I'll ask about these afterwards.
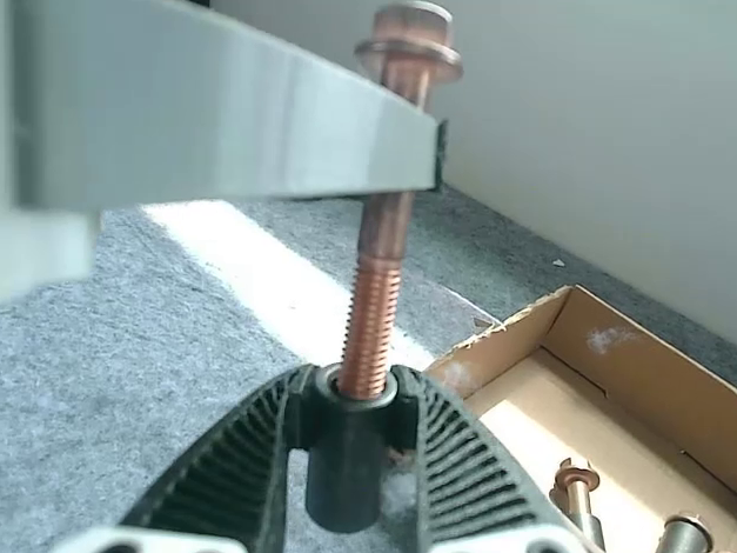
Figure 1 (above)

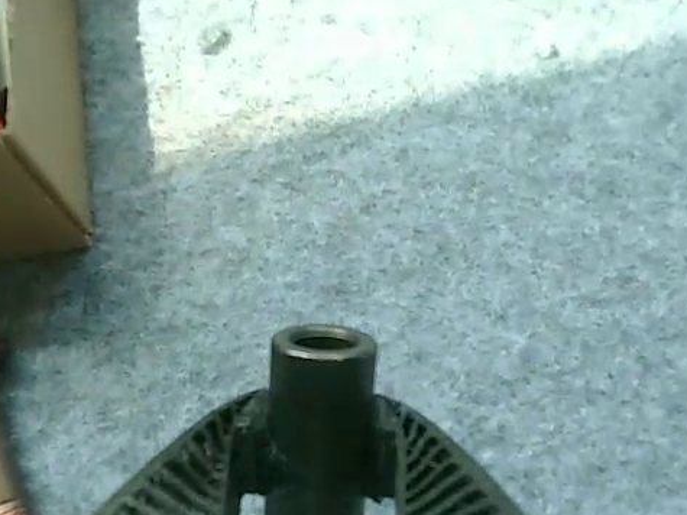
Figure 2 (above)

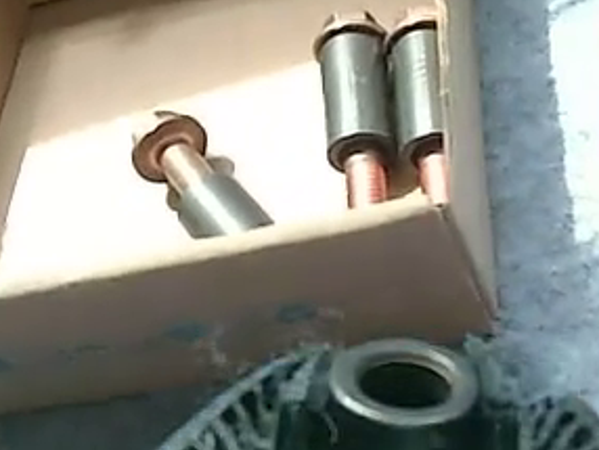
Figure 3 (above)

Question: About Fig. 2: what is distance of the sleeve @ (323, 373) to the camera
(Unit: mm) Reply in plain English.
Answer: 104 mm or so.

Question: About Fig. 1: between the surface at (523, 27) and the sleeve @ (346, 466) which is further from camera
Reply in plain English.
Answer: It would be the surface at (523, 27).

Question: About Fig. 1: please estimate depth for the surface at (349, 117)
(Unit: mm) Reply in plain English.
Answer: Estimated at 77 mm.

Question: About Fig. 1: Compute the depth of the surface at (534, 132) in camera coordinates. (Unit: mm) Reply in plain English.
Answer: 469 mm or so.

